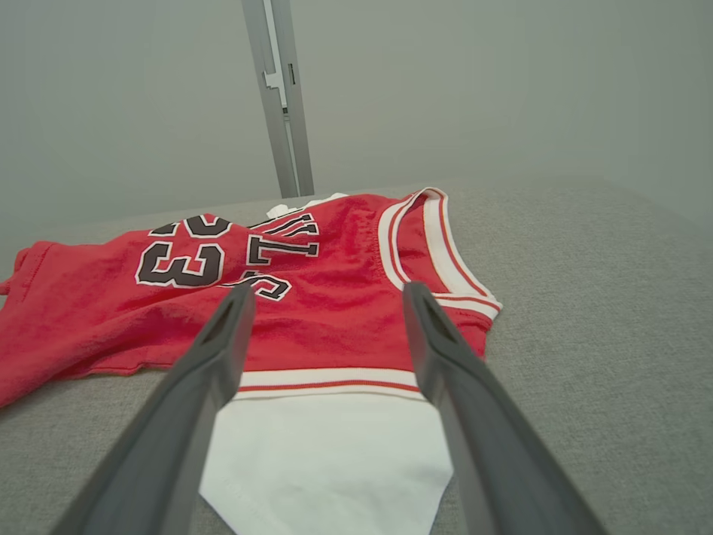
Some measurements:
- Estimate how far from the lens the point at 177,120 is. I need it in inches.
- 27.5 in
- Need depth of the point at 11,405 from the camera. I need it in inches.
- 9.0 in
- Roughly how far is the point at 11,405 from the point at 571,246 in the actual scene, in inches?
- 18.3 in
